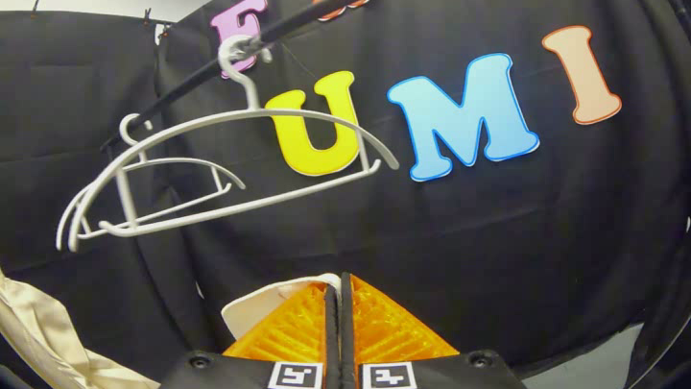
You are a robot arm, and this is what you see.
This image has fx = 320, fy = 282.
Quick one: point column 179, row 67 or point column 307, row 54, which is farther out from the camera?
It would be point column 179, row 67.
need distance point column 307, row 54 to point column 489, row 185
Close to 70.1 cm.
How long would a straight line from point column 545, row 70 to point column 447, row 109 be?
approx 30.5 cm
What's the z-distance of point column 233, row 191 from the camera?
Point column 233, row 191 sits about 104.8 cm away.
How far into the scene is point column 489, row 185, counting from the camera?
Looks like 74.0 cm.
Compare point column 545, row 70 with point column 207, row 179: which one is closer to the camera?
Point column 545, row 70 sits closer.
